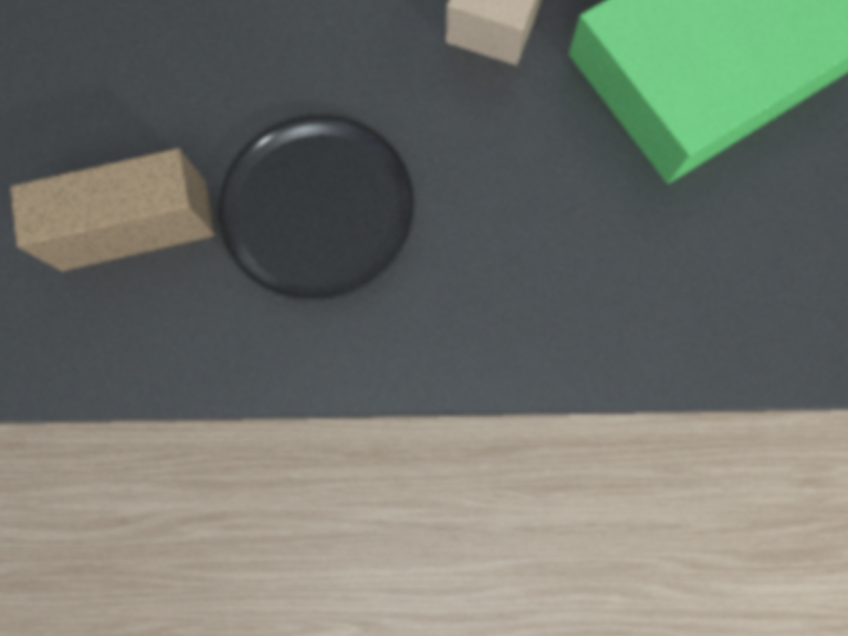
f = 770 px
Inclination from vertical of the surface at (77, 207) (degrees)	90
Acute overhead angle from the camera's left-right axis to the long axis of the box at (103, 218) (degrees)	14
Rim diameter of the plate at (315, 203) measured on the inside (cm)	14.7
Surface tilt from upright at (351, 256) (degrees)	90
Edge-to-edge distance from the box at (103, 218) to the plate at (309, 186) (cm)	0.6
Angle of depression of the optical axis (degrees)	78
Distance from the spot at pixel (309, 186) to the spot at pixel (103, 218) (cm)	15.1
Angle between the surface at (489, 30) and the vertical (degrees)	1
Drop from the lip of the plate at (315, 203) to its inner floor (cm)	1.1
